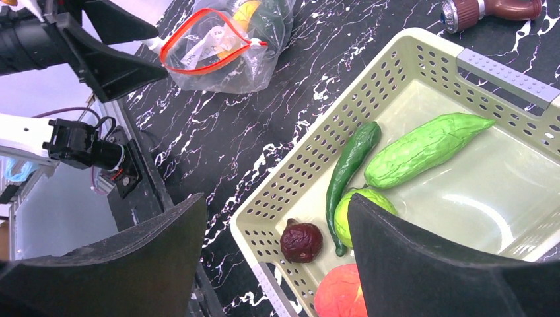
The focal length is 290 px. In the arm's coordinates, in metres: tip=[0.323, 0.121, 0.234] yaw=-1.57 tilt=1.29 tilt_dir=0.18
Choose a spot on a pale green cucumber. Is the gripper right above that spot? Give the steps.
Pale green cucumber: pixel (422, 148)
Going straight down, the gripper lands at: (375, 236)
Gap right in the image ~ 0.066 m
Gap up in the image ~ 0.077 m
Image right, in the arm's axes = (cos(yaw), sin(yaw)) = (cos(-1.57), sin(-1.57)) = (0.001, -1.000)
Image up, in the arm's axes = (-sin(yaw), cos(yaw)) = (1.000, 0.001)
Move = gap right * image right + gap up * image up = 0.066 * (0.001, -1.000) + 0.077 * (1.000, 0.001) = (0.077, -0.066) m
Target = tip + move = (0.323, 0.121) + (0.077, -0.066) = (0.400, 0.055) m
Distance to move = sqrt(0.077**2 + (-0.066)**2) = 0.101 m
Lined up (within 0.02 m)? 0.101 >= 0.02, so no
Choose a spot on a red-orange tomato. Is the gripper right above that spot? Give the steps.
Red-orange tomato: pixel (339, 293)
Going straight down, the gripper lands at: (375, 236)
Gap right in the image ~ -0.027 m
Gap up in the image ~ -0.057 m
Image right, in the arm's axes = (cos(yaw), sin(yaw)) = (cos(-1.57), sin(-1.57)) = (0.001, -1.000)
Image up, in the arm's axes = (-sin(yaw), cos(yaw)) = (1.000, 0.001)
Move = gap right * image right + gap up * image up = -0.027 * (0.001, -1.000) + (-0.057) * (1.000, 0.001) = (-0.057, 0.027) m
Target = tip + move = (0.323, 0.121) + (-0.057, 0.027) = (0.266, 0.148) m
Distance to move = sqrt((-0.057)**2 + 0.027**2) = 0.063 m
Lined up (within 0.02 m)? 0.063 >= 0.02, so no
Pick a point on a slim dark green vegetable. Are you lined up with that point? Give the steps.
Slim dark green vegetable: pixel (350, 162)
Going straight down, the gripper lands at: (375, 236)
Gap right in the image ~ -0.013 m
Gap up in the image ~ 0.084 m
Image right, in the arm's axes = (cos(yaw), sin(yaw)) = (cos(-1.57), sin(-1.57)) = (0.001, -1.000)
Image up, in the arm's axes = (-sin(yaw), cos(yaw)) = (1.000, 0.001)
Move = gap right * image right + gap up * image up = -0.013 * (0.001, -1.000) + 0.084 * (1.000, 0.001) = (0.084, 0.013) m
Target = tip + move = (0.323, 0.121) + (0.084, 0.013) = (0.407, 0.134) m
Distance to move = sqrt(0.084**2 + 0.013**2) = 0.085 m
Lined up (within 0.02 m)? 0.085 >= 0.02, so no
